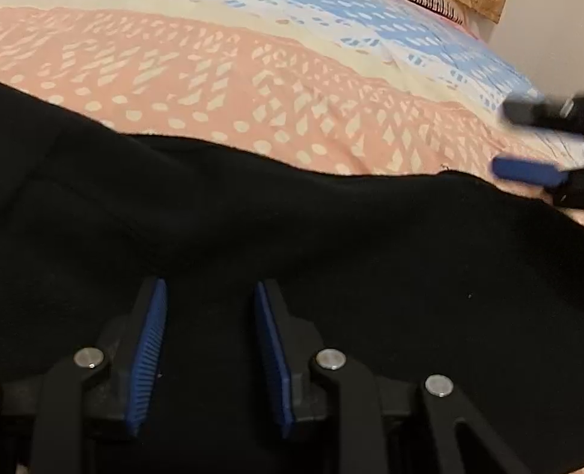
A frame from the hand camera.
[request] Looking at this photo, what's the depth of the point at (x=366, y=351)?
[reply] Approx. 117 mm.
[request] depth of the bed located at (x=158, y=57)
[reply] Approx. 218 mm.
[request] How far does the point at (x=511, y=91) lie from the point of view of this shot?
[reply] Approx. 603 mm.
[request] By how much does the camera's distance to the point at (x=73, y=50) exceed its distance to the point at (x=118, y=438)?
[reply] Approx. 136 mm.
